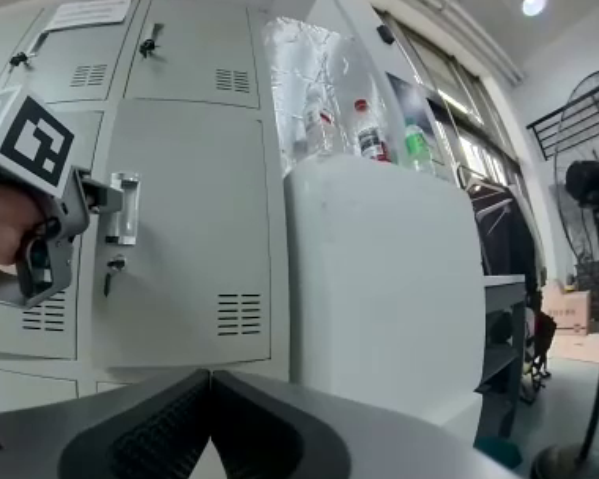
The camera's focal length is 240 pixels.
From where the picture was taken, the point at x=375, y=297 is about 0.39 m away.
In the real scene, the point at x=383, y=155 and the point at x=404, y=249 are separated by 0.23 m, point to point.
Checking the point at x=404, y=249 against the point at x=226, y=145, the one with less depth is the point at x=226, y=145.
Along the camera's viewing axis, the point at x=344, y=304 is 0.36 m out.
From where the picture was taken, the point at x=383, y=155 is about 0.55 m away.
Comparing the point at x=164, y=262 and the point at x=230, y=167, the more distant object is the point at x=230, y=167.
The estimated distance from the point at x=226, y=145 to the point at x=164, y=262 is 0.22 m.
